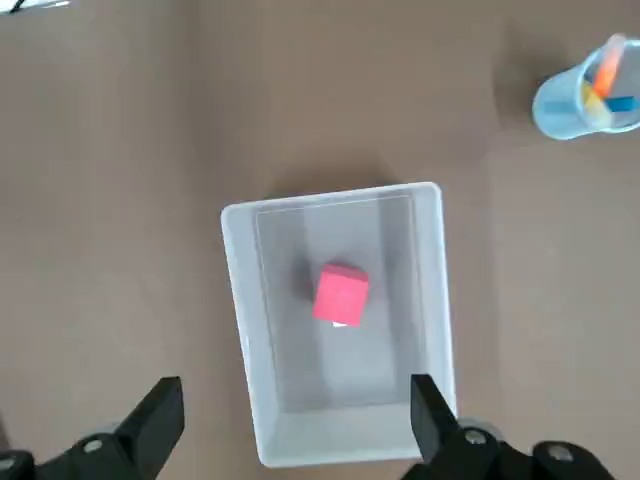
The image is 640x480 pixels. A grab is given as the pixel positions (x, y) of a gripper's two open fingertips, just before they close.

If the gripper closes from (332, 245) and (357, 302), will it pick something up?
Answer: No

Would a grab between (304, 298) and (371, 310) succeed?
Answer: Yes

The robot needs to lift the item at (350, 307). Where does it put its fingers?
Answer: [[310, 285], [371, 299]]

